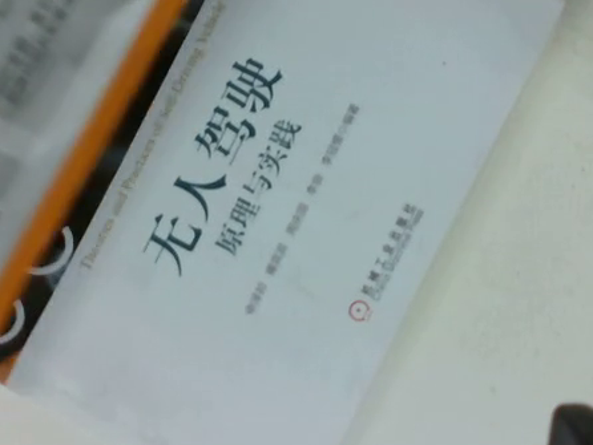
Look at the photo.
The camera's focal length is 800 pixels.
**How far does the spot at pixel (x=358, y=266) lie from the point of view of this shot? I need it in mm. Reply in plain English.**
Around 254 mm.

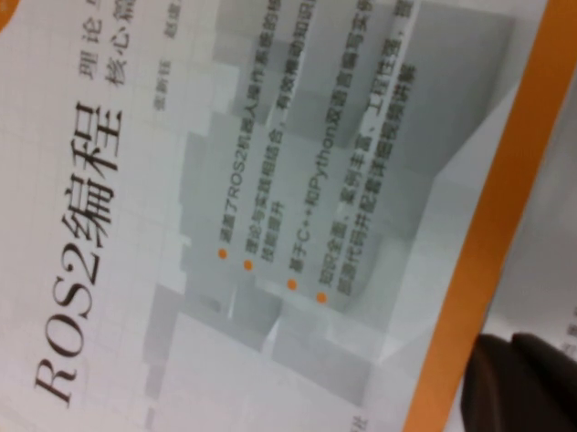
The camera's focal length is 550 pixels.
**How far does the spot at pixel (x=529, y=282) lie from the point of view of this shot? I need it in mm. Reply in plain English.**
Around 143 mm.

